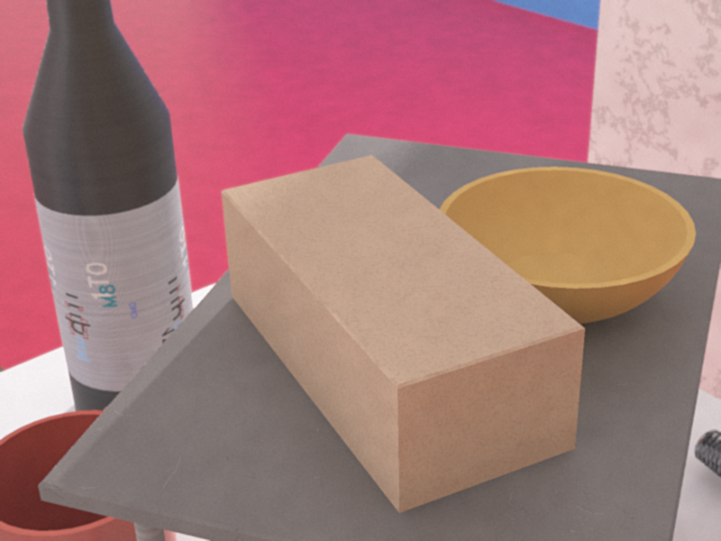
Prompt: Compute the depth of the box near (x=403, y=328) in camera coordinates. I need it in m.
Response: The depth is 0.351 m.

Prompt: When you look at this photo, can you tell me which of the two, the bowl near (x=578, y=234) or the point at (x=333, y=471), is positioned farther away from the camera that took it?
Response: The bowl near (x=578, y=234) is further away.

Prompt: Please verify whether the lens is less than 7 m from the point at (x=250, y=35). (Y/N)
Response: Y

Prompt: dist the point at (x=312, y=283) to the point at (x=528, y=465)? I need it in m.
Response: They're about 0.090 m apart.

